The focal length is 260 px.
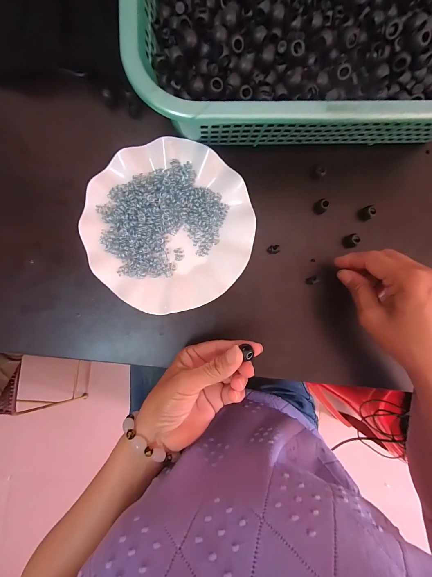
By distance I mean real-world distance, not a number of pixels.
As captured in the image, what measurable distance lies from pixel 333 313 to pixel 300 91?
0.806ft

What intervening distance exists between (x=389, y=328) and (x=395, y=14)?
0.894 feet

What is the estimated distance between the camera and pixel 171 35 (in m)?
0.24

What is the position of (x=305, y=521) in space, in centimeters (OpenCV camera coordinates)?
(6.0, 15.5, 17.0)

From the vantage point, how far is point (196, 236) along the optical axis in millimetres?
298

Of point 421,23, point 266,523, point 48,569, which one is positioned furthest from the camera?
point 48,569

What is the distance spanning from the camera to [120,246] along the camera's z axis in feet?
0.93

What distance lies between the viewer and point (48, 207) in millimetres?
310

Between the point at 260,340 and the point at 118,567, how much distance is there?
0.730 ft

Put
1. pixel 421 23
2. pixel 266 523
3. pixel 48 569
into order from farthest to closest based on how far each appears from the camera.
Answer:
pixel 48 569
pixel 421 23
pixel 266 523

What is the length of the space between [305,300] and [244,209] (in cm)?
13.5

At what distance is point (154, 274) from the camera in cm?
29.2

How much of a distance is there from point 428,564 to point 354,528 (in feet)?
0.18

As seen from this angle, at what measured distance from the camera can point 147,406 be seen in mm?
237

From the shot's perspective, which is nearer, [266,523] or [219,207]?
[266,523]

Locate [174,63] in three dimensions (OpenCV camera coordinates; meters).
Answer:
(-0.037, -0.202, 0.229)

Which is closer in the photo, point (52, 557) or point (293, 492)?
point (293, 492)

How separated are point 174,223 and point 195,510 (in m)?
0.26

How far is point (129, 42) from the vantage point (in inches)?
8.13

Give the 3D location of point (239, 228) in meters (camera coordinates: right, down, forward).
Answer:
(0.027, -0.069, 0.291)

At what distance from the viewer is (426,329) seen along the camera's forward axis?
0.22 meters

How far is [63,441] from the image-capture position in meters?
1.75

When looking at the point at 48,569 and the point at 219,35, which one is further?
the point at 48,569
